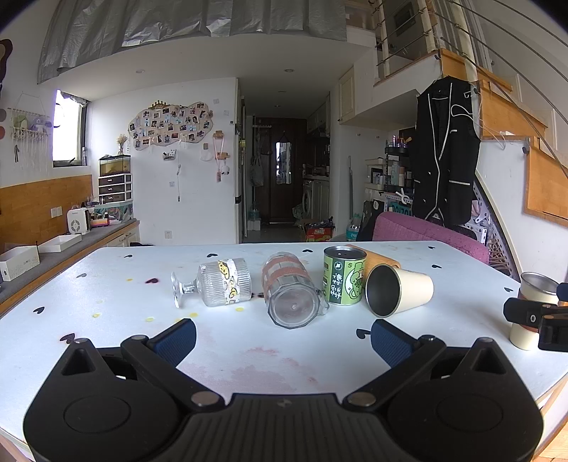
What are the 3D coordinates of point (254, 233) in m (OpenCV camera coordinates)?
(-0.471, -0.380, 4.022)

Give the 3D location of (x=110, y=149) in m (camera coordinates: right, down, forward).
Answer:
(-1.899, -1.182, 2.241)

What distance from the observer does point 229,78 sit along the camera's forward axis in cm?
219.1

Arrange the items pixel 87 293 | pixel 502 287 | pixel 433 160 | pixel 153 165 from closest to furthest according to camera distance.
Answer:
pixel 87 293 → pixel 502 287 → pixel 433 160 → pixel 153 165

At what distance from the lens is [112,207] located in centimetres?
218.3

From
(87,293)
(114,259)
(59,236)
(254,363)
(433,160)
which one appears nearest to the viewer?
(254,363)

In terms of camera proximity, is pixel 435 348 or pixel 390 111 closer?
pixel 435 348

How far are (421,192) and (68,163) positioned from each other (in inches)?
119.96

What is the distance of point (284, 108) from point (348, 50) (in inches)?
87.79

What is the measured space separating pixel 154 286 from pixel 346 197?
94.33 inches

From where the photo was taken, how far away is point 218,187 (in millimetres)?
2532

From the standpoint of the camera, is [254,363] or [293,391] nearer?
[293,391]

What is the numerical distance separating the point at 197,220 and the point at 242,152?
0.994 metres

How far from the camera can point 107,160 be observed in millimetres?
2164

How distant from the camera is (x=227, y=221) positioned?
2.654 metres

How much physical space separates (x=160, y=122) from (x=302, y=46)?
63.00 inches

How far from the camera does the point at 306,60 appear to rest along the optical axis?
1784mm

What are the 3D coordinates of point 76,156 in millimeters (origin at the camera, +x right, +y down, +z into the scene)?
(-2322, -1143, 2106)

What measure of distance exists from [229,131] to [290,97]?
122.2cm

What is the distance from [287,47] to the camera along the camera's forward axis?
60.88 inches

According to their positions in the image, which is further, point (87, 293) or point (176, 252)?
point (176, 252)

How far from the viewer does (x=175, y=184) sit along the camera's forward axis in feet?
8.105

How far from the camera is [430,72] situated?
0.894 meters
